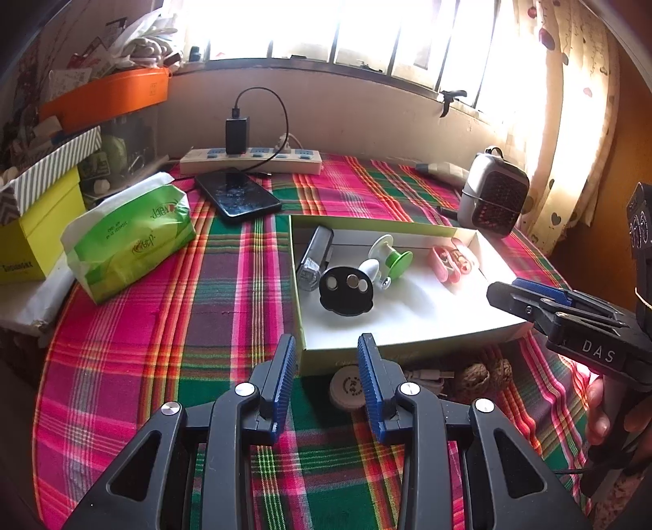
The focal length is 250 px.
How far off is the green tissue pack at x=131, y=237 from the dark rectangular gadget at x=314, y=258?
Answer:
Roughly 174 mm in a straight line.
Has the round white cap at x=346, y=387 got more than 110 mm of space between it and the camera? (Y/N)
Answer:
Y.
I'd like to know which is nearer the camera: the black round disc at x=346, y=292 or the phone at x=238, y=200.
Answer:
The closer one is the black round disc.
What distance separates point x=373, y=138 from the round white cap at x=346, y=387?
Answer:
It's about 580 mm.
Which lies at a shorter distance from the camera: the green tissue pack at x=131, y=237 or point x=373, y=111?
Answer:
The nearer one is the green tissue pack at x=131, y=237.
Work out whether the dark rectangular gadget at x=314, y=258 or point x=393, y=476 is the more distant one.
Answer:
Farther: the dark rectangular gadget at x=314, y=258
